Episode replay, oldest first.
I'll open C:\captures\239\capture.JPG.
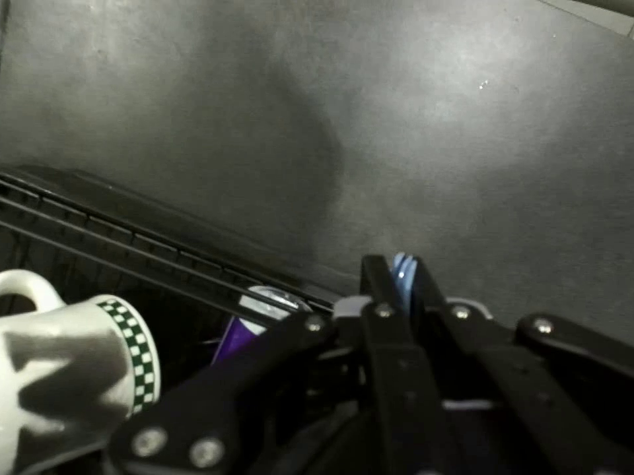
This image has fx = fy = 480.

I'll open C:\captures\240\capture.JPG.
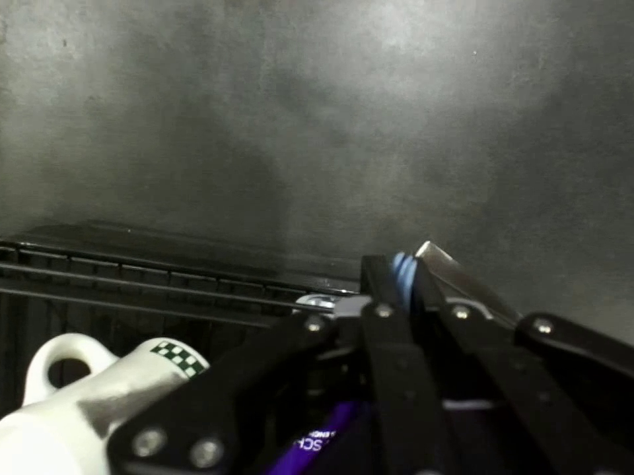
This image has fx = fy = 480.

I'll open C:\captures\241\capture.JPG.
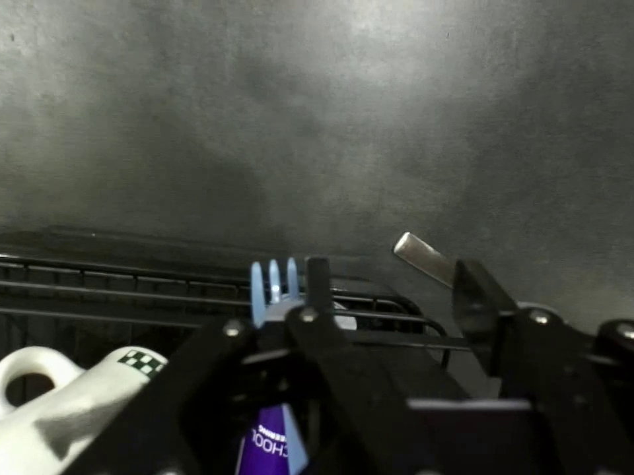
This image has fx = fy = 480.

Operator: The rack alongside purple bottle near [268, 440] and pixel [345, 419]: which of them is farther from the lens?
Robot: The rack alongside purple bottle near [268, 440] is farther.
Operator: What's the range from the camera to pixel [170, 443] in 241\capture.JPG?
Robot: That's 8.2 centimetres.
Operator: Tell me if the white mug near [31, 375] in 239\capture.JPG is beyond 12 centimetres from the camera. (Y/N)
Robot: Y
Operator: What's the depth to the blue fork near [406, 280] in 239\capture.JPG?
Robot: Estimated at 15.6 centimetres.
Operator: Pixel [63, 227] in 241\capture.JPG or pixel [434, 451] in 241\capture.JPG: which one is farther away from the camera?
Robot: Probably pixel [63, 227] in 241\capture.JPG.
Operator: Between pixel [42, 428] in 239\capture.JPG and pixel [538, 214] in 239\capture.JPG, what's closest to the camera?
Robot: That's pixel [42, 428] in 239\capture.JPG.
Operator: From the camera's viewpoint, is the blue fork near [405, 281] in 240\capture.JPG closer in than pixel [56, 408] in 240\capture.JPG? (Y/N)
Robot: Y
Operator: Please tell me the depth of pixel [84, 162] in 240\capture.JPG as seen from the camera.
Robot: The camera is 29.2 centimetres from pixel [84, 162] in 240\capture.JPG.
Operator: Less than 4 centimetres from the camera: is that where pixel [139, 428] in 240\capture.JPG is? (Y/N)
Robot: N
